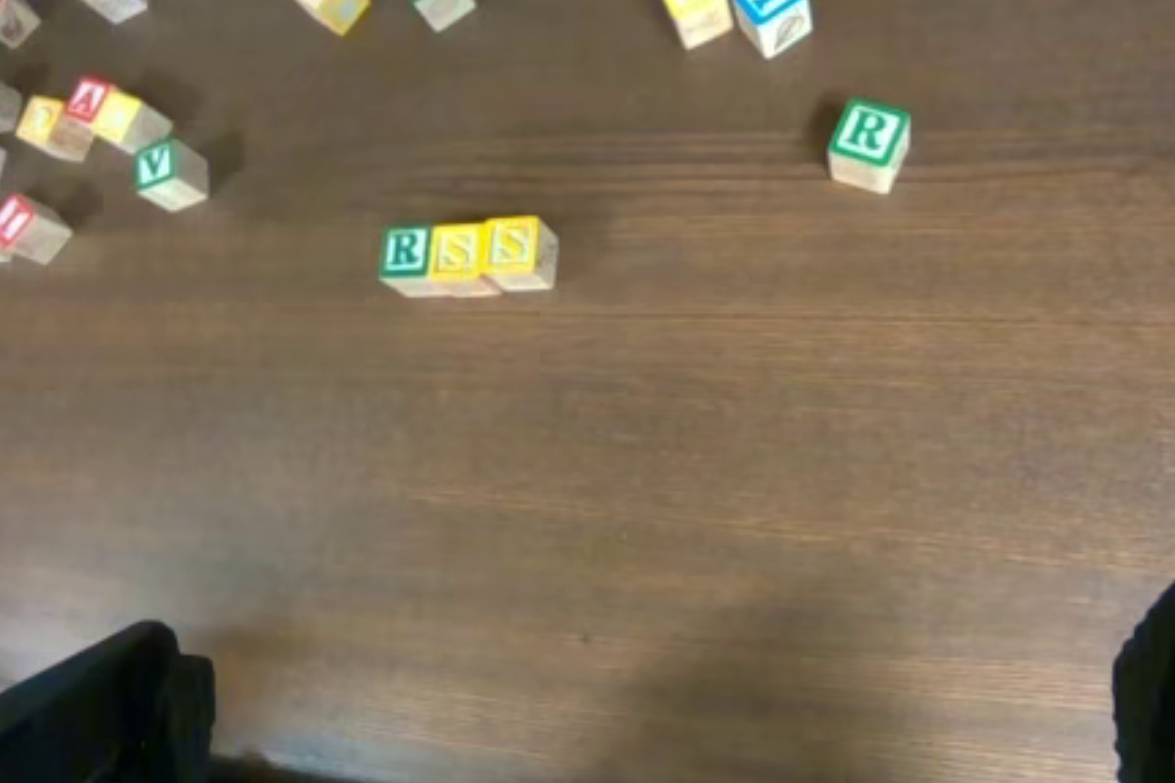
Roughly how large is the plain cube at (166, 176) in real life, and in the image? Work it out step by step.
Real size ~ 4.2 cm
Edges: (138, 186), (206, 164)
Apparent size = sqrt((206 - 138)**2 + (186 - 164)**2) = 71 px
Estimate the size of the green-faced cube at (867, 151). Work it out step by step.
Real size ~ 3.7 cm
Edges: (859, 184), (880, 108)
Apparent size = sqrt((880 - 859)**2 + (184 - 108)**2) = 79 px
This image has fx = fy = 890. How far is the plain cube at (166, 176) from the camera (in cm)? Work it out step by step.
Depth = focal length * real size / apparent size = 890 * 4.2 / 71 = 52.6 cm
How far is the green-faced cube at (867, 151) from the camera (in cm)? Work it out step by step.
Depth = focal length * real size / apparent size = 890 * 3.7 / 79 = 41.7 cm
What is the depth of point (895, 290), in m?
0.43
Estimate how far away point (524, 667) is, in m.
0.44
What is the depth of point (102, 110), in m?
0.57
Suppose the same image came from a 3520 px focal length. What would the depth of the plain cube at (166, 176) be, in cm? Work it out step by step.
Depth = focal length * real size / apparent size = 3520 * 4.2 / 71 = 208.2 cm
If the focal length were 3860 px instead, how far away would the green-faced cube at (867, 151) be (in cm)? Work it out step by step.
Depth = focal length * real size / apparent size = 3860 * 3.7 / 79 = 180.8 cm
